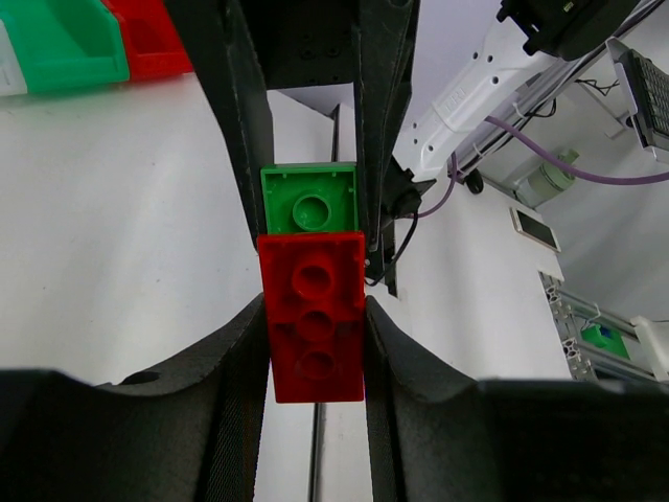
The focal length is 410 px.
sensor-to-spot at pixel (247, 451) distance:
102 mm
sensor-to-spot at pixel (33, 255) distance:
383 mm
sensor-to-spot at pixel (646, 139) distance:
517 mm
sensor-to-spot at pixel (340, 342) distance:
135 mm
